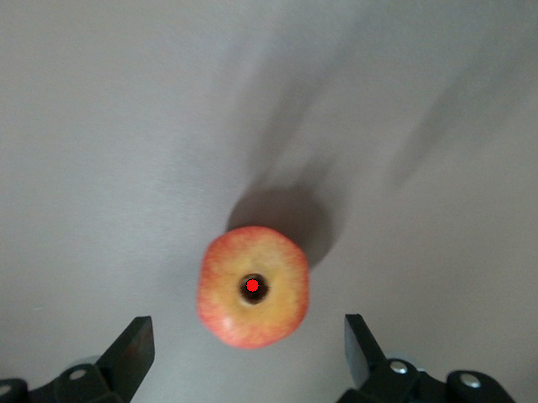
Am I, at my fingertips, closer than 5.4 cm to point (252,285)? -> Yes
